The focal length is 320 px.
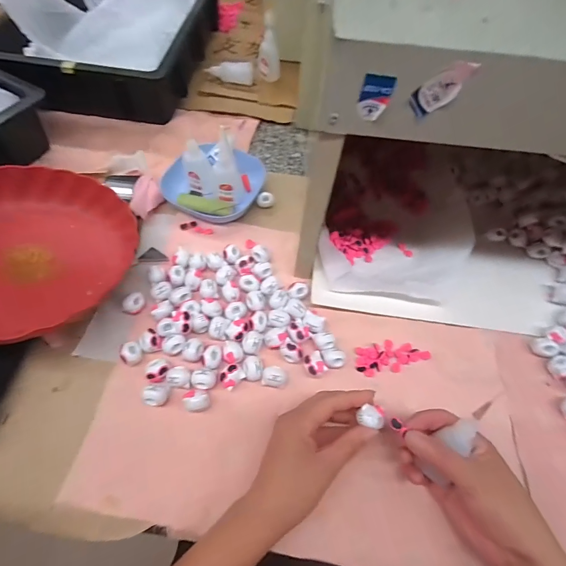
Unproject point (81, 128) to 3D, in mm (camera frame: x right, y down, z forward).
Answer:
(-361, -276, 569)

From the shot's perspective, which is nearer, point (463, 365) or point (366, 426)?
point (366, 426)

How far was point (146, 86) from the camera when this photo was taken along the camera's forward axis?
51.1 cm

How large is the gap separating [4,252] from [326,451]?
1.391 feet

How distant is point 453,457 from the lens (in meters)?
0.269

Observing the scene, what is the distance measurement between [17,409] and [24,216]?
0.778 feet

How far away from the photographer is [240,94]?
0.623 meters

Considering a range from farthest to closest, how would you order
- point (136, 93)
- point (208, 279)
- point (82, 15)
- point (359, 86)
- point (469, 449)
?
point (82, 15), point (136, 93), point (208, 279), point (469, 449), point (359, 86)

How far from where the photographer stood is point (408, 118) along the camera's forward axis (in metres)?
0.217

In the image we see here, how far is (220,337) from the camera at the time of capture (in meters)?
0.363

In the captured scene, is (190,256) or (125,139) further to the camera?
(125,139)

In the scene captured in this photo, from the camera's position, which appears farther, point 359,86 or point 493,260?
point 493,260

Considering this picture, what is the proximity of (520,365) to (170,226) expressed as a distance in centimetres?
47.9

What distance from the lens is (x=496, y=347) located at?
0.383 meters

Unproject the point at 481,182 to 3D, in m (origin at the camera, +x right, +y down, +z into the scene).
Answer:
(0.305, -0.154, 0.488)

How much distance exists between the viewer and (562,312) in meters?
0.395

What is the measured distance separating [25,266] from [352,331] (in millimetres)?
402

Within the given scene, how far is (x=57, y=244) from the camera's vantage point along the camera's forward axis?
1.333 feet

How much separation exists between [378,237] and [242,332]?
0.227 m

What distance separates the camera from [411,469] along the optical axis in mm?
294

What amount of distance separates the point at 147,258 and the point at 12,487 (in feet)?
0.899

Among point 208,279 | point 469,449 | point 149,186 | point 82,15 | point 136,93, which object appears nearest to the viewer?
point 469,449

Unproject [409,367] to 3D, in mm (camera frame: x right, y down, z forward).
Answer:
(146, 98, 367)
